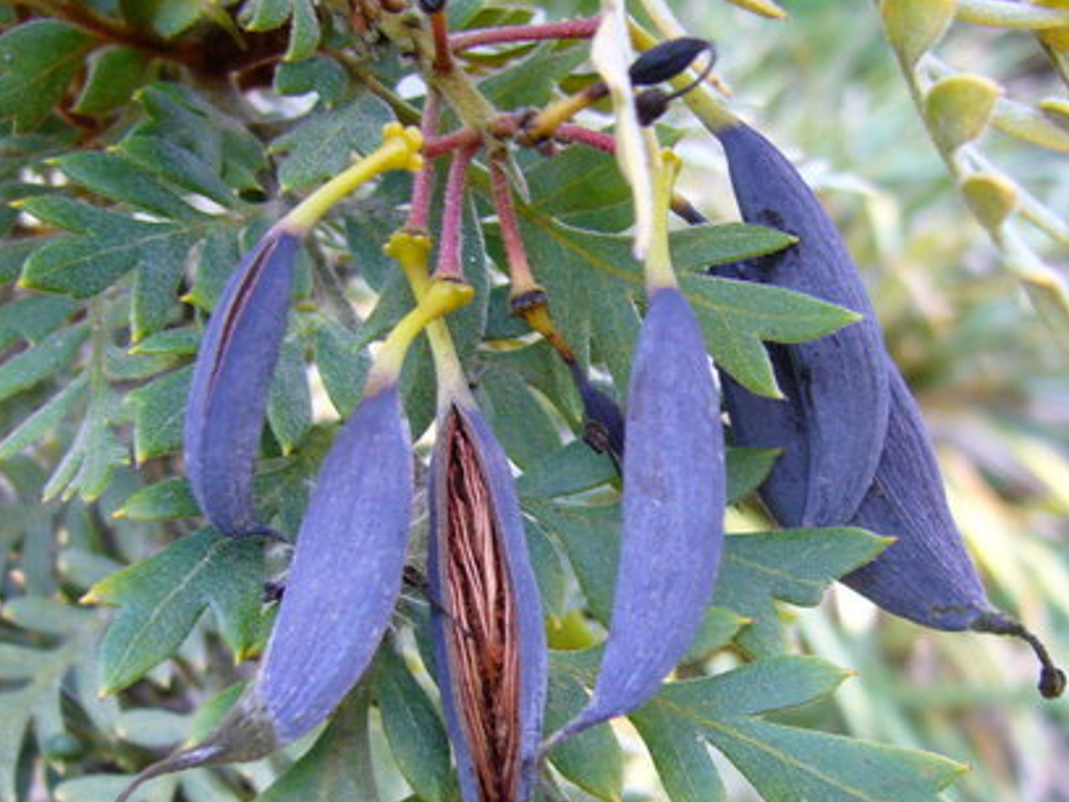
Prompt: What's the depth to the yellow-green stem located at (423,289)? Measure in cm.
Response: about 18.7 cm

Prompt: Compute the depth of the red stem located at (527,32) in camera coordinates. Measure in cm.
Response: about 19.5 cm

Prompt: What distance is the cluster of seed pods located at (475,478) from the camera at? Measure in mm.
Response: about 183 mm

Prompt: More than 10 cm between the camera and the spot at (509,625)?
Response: yes

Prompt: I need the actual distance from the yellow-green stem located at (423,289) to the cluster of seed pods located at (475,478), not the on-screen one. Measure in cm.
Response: about 1.7 cm

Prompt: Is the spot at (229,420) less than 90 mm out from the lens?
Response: no

